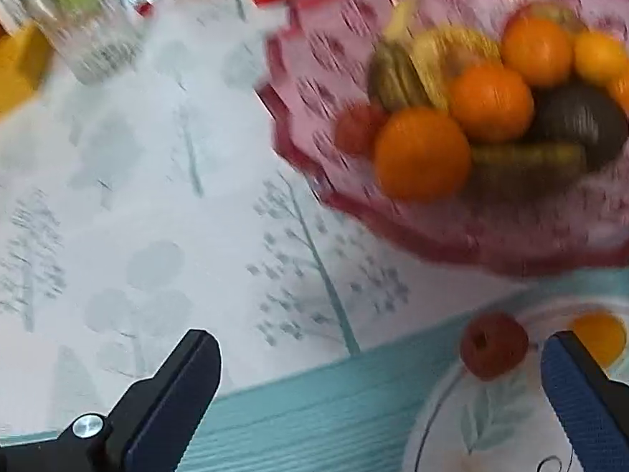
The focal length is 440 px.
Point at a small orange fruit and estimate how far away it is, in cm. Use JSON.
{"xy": [423, 160], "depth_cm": 19.7}
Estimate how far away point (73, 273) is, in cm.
25.8
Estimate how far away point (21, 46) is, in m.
0.344
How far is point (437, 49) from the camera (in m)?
0.241
